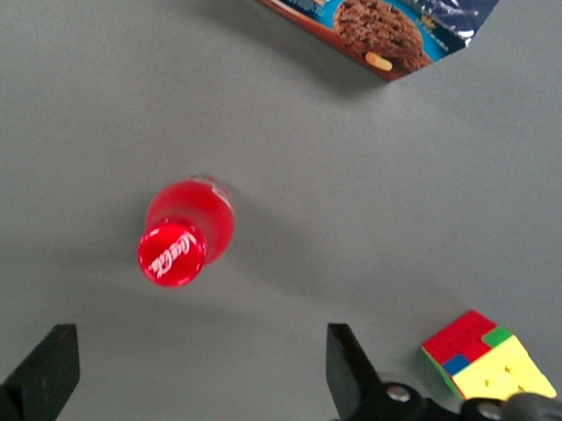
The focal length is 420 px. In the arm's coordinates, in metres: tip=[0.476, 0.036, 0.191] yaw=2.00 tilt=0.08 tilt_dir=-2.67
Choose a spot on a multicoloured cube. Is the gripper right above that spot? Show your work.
Multicoloured cube: at (485, 354)
Where the gripper would land: (215, 237)
Gap right in the image ≈ 0.201 m
Gap up in the image ≈ -0.083 m
Image right, in the arm's axes = (cos(yaw), sin(yaw)) = (cos(2.00), sin(2.00)) = (-0.416, 0.909)
Image up, in the arm's axes = (-sin(yaw), cos(yaw)) = (-0.909, -0.416)
Move = gap right × image right + gap up × image up = 0.201 × (-0.416, 0.909) + (-0.083) × (-0.909, -0.416) = (-0.008, 0.217) m
Target = tip + move = (0.476, 0.036) + (-0.008, 0.217) = (0.468, 0.253) m
Distance to move = √((-0.008)² + 0.217²) = 0.217 m
Lined up (within 0.02 m)? 0.217 ≥ 0.02, so no
